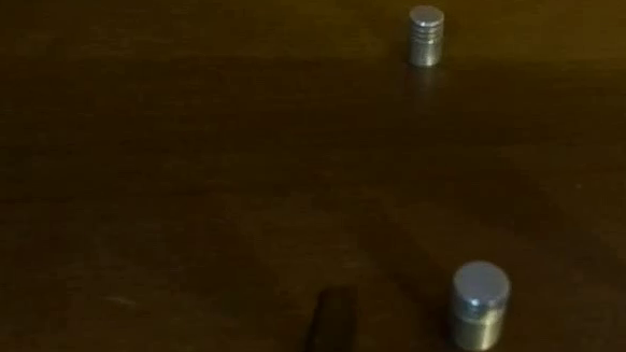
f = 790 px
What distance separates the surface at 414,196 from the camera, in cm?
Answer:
~20.7 centimeters
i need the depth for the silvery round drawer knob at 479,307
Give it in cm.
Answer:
~15.8 centimeters
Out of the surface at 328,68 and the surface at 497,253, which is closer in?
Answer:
the surface at 497,253
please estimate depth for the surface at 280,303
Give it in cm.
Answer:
~18.0 centimeters
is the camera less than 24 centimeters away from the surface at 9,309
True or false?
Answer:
true
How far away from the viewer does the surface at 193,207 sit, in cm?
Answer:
~20.8 centimeters
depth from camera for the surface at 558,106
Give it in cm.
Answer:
~24.3 centimeters
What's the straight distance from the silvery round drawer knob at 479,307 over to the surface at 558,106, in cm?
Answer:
~10.7 centimeters
